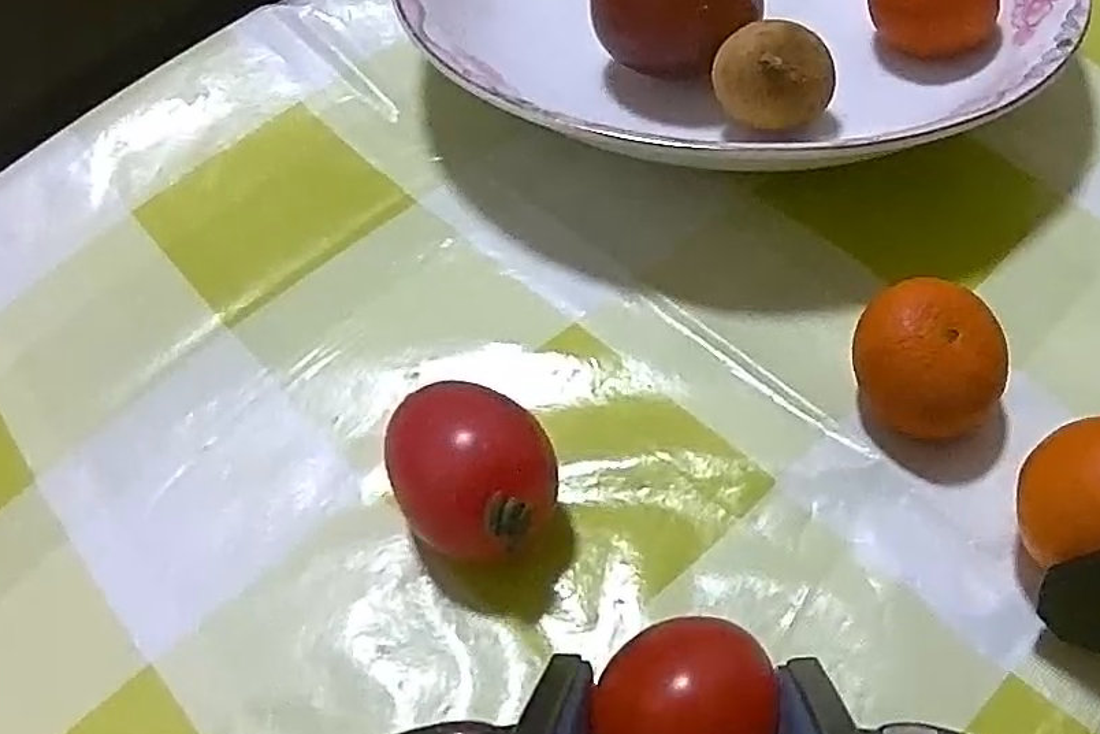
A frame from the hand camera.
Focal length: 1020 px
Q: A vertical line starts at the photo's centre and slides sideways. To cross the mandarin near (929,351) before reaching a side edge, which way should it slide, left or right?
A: right
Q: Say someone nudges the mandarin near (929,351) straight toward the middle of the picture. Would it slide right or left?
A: left
